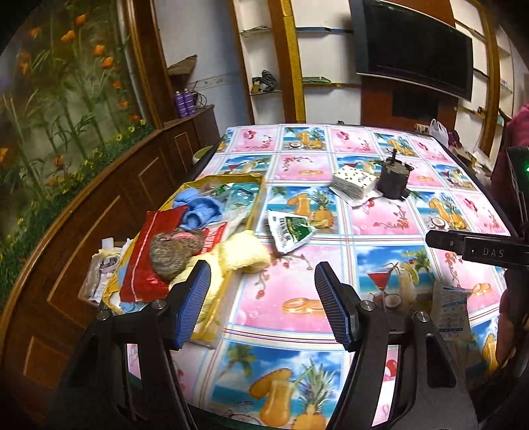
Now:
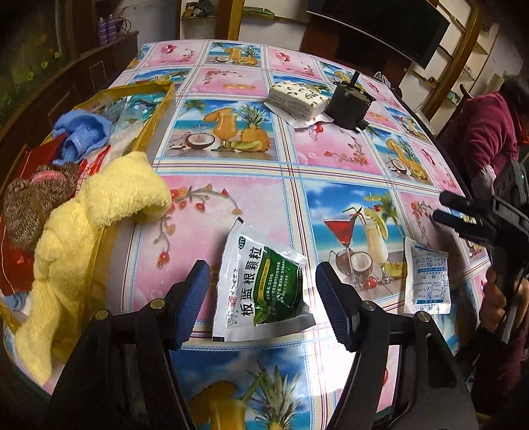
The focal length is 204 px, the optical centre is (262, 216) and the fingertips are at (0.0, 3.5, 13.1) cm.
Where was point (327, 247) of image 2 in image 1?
[367, 291]
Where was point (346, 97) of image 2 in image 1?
[389, 173]
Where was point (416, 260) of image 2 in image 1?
[441, 298]
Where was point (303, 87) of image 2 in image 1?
[357, 170]
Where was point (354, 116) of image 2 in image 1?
[398, 187]
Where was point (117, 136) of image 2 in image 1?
[227, 215]
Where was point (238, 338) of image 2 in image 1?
[301, 343]
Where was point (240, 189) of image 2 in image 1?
[312, 254]
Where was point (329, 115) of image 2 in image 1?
[379, 190]
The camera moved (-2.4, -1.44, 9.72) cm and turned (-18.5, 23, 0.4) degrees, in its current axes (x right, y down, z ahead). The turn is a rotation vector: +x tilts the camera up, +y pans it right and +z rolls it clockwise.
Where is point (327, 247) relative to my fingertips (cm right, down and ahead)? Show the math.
Same point in image 1: (367, 291)
Lens distortion: too large to triangulate
Depth by eye ≈ 16.7 cm
Right of the camera ≈ 5.6 cm
Down from the camera ≈ 2.7 cm
From the fingertips = (right, down, depth) - fingertips = (5.6, 2.7, 16.7) - (0.0, 3.5, 13.1) = (5.6, -0.8, 3.6) cm
Between the fingers? no
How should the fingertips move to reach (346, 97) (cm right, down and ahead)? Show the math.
Same point in image 1: (389, 173)
Lens distortion: too large to triangulate
Depth by eye ≈ 23.2 cm
Right of the camera ≈ 11.8 cm
Down from the camera ≈ -16.7 cm
From the fingertips = (right, down, depth) - fingertips = (11.8, -16.7, 23.2) - (0.0, 3.5, 13.1) = (11.8, -20.2, 10.1) cm
Between the fingers? no
